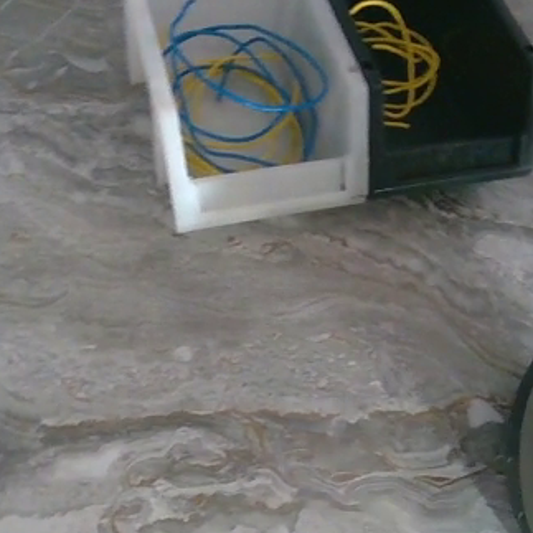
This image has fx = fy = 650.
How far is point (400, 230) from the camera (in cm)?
43.2
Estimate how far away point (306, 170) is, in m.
0.39
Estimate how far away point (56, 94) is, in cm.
44.5
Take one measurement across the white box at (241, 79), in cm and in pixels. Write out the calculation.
Physical size ≈ 12.4 cm
Opposite edges: (148, 95), (355, 60)
Size in the image = √((355 - 148)² + (95 - 60)²) = 210 px
